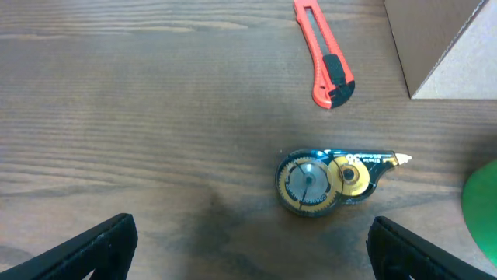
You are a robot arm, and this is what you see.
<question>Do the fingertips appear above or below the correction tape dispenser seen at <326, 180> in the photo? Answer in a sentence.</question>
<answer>The fingertips appear below the correction tape dispenser seen at <326, 180> in the photo.</answer>
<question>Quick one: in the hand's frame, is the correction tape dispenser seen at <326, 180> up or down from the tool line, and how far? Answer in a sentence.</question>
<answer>For the arm to point straight at the correction tape dispenser seen at <326, 180>, its up/down shift in the gripper frame is 3.3 cm down.</answer>
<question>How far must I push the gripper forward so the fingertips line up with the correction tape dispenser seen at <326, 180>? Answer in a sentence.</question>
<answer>For the fingertips to be even with the correction tape dispenser seen at <326, 180>, the arm must advance 7.7 cm.</answer>
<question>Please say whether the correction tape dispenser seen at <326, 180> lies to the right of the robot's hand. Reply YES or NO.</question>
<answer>YES</answer>
